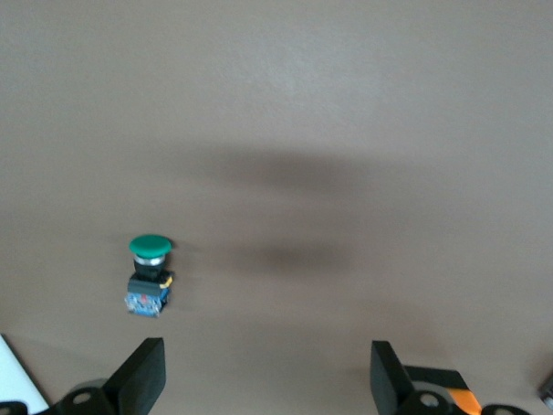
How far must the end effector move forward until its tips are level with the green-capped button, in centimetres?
18.2 centimetres.

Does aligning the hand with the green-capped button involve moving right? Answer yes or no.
No.

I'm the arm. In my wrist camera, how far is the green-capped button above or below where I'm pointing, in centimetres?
1.4 centimetres up.

